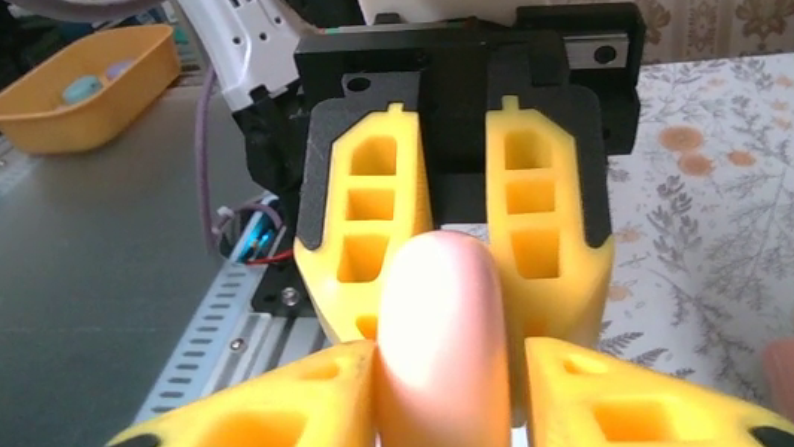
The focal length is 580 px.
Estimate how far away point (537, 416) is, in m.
0.08
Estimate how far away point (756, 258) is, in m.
0.41
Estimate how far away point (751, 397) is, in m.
0.33
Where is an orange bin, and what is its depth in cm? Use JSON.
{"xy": [35, 116], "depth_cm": 66.7}
